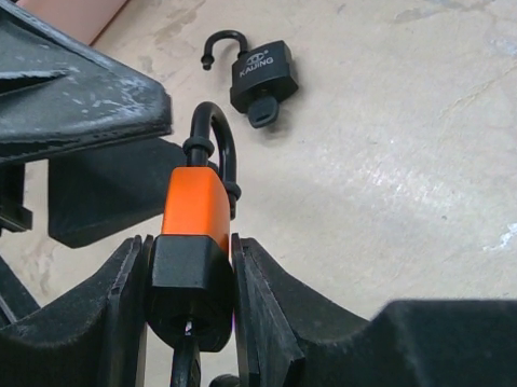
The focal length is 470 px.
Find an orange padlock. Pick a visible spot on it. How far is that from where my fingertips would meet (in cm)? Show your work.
Where the fingertips would meet: pixel (192, 233), depth ≈ 14.8 cm
Orange padlock: pixel (199, 203), depth ≈ 13.2 cm
Ahead = object depth - fingertip depth = 13.2 - 14.8 = -1.6 cm
Right of the fingertips ≈ 0.2 cm
Down from the fingertips ≈ -1.1 cm
Distance = √(ahead² + right² + down²) = √((-1.6)² + 0.2² + (-1.1)²) = 2.0 cm
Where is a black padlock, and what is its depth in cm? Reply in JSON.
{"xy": [264, 70], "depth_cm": 38.5}
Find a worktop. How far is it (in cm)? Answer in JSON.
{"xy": [488, 154], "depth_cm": 28.9}
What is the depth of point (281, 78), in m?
0.374
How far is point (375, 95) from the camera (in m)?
0.353
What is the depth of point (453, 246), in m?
0.273
